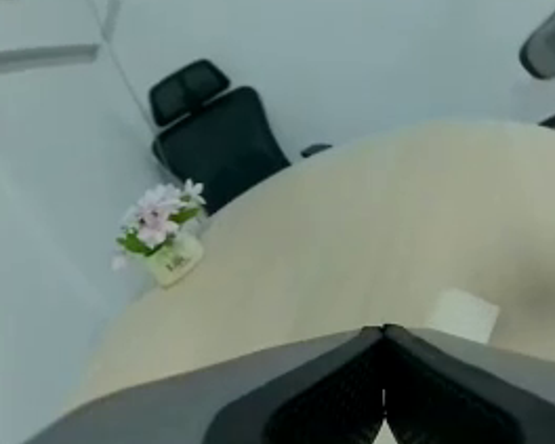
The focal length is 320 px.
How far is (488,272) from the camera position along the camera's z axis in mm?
291

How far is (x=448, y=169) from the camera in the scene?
0.472 meters

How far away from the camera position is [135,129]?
4.614 ft

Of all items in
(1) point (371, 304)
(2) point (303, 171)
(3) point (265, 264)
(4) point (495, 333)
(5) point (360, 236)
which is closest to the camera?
(4) point (495, 333)

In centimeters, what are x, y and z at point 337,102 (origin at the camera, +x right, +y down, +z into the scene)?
(25.6, -54.3, 135.7)

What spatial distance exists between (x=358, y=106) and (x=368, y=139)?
2.281 feet

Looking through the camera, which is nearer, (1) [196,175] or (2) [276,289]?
(2) [276,289]

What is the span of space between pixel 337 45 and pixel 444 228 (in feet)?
3.826

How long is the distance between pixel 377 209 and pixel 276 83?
3.401 ft

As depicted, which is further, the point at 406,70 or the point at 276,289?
the point at 406,70

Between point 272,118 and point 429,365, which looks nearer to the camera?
point 429,365

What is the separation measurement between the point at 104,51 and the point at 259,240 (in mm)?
1239

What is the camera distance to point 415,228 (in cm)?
41.5

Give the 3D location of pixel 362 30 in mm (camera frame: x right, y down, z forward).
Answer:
(339, -840, 1201)

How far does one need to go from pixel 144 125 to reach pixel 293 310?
127.4 centimetres

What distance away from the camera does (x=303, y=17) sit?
1199 mm

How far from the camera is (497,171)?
1.298ft

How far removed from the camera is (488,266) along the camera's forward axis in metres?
0.296

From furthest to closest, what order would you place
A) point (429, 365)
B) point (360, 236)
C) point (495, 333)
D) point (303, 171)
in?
1. point (303, 171)
2. point (360, 236)
3. point (495, 333)
4. point (429, 365)

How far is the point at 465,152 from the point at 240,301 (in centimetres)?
45.8

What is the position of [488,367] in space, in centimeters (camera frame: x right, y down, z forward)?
(5.3, 4.2, 7.1)

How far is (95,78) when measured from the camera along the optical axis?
1.229 m

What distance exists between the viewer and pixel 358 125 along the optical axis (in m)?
1.400
